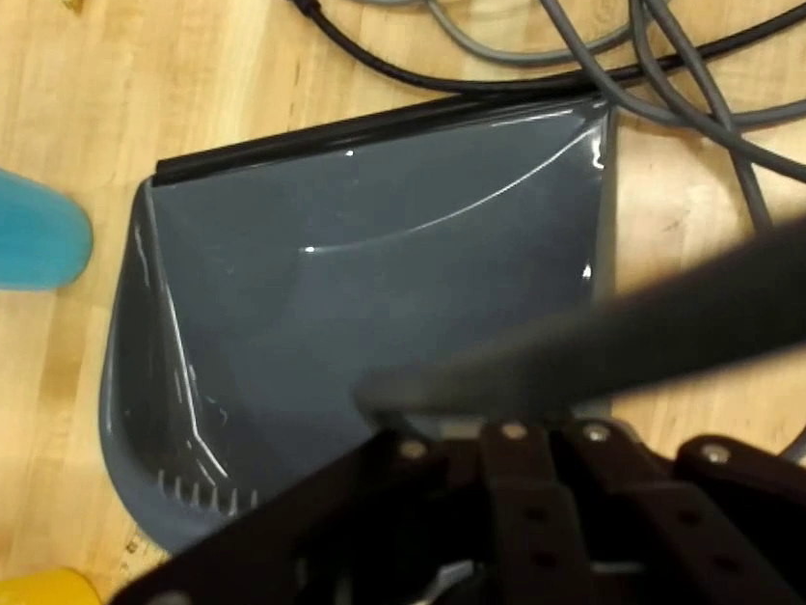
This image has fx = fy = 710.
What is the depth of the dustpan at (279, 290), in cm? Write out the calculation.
Real span ≈ 25.7 cm
Opposite edges: (99, 398), (603, 99)
Apparent span = √((603 − 99)² + (398 − 99)²) = 586 px
Depth = focal length × real span ÷ apparent span = 710 × 25.7 ÷ 586 = 31.1 cm
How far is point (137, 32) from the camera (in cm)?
38.8
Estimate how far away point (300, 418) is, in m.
0.338
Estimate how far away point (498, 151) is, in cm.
30.8
